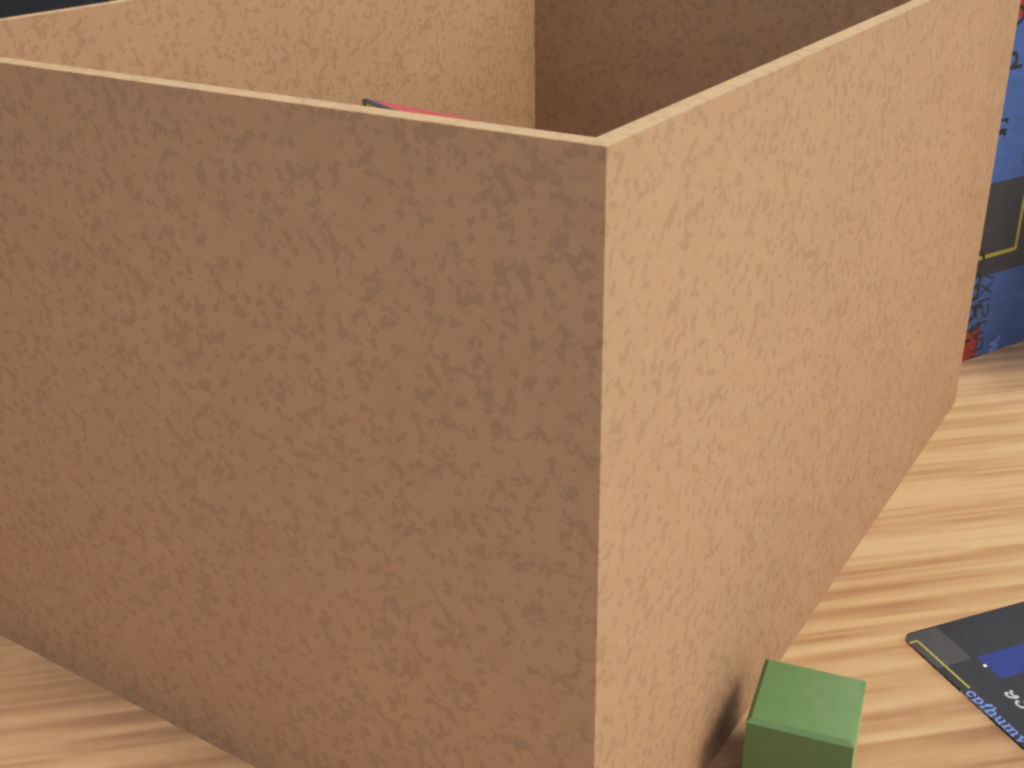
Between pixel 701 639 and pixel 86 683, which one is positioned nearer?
pixel 701 639

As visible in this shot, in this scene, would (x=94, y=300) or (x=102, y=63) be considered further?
(x=102, y=63)

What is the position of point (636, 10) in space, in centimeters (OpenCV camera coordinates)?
(5.1, -15.3, 48.5)

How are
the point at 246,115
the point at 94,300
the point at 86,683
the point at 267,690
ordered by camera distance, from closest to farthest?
the point at 246,115
the point at 94,300
the point at 267,690
the point at 86,683

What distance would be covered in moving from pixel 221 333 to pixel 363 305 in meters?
0.041

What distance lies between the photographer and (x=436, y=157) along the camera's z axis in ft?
0.642

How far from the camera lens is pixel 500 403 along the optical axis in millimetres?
208

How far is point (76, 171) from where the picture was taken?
24.9 cm

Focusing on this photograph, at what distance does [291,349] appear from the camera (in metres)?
0.233

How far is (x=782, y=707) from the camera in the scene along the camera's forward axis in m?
0.279

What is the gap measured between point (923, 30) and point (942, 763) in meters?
0.189

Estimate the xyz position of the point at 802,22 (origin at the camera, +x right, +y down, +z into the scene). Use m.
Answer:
(0.111, -0.138, 0.450)

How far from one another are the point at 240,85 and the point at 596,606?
235 millimetres

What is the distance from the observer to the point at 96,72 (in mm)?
237

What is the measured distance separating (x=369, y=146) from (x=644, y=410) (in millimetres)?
67

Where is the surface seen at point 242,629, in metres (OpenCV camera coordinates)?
(-0.063, 0.058, 0.278)

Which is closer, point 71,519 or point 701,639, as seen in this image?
point 701,639

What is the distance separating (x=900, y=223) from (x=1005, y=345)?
21.7 cm

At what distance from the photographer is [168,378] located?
258 mm

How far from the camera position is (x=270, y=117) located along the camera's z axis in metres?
0.213

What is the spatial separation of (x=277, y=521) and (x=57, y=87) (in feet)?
0.330

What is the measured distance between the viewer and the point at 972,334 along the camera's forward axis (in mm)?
508

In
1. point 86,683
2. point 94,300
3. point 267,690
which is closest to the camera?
point 94,300
